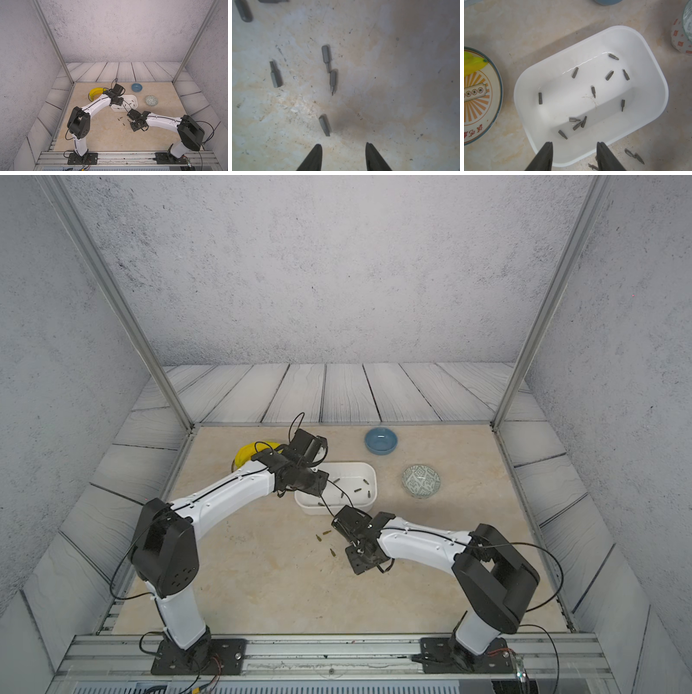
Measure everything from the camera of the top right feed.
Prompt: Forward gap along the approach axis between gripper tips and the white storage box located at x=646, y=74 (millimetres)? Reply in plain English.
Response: The gripper's remaining advance to be level with the white storage box located at x=646, y=74 is 100 millimetres.

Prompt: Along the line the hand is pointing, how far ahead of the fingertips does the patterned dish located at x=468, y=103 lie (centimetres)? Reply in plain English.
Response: The forward distance from the fingertips along the gripper's axis to the patterned dish located at x=468, y=103 is 11.2 centimetres.

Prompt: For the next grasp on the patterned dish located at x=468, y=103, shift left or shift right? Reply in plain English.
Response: To bring the tool in line with the patterned dish located at x=468, y=103, nudge it left.

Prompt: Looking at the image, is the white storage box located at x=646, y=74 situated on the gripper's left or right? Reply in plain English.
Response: In this image, the white storage box located at x=646, y=74 sits on the gripper's right.

